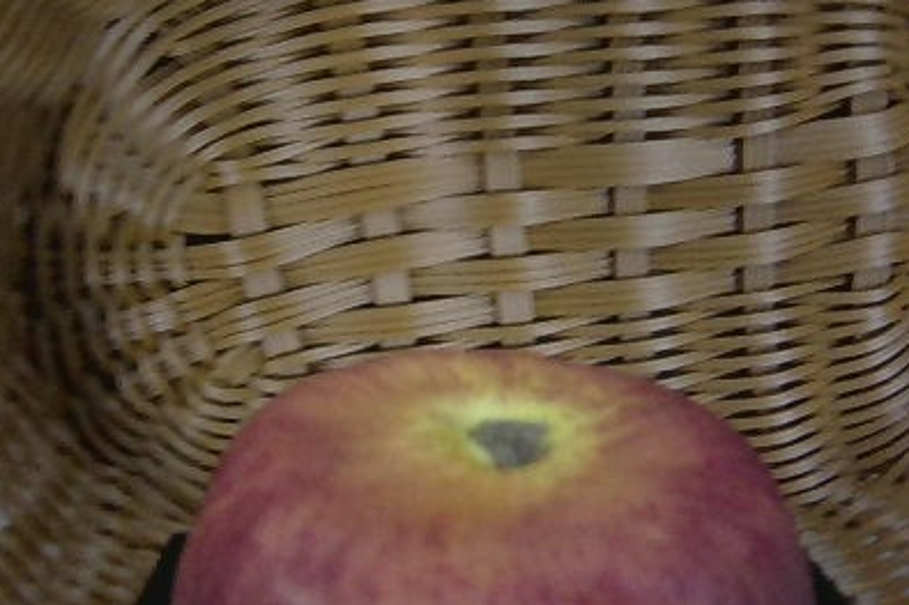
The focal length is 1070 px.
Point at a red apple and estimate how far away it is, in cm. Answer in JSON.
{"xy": [447, 541], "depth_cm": 10.1}
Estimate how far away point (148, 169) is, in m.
0.251
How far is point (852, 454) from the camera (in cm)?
29.2
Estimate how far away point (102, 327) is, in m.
0.254
